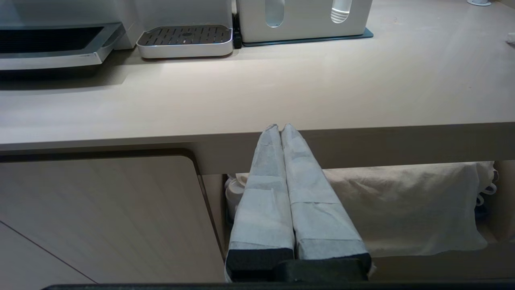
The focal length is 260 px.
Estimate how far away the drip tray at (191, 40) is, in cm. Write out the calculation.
True span ≈ 18.6 cm
Edges: (137, 43), (231, 39)
Span in the image = √((231 − 137)² + (43 − 39)²) = 94 px
Depth = focal length × true span / span in the image = 260 × 18.6 / 94 = 51.4 cm
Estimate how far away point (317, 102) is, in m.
0.42
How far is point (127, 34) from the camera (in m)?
0.53
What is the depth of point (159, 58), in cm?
52.7
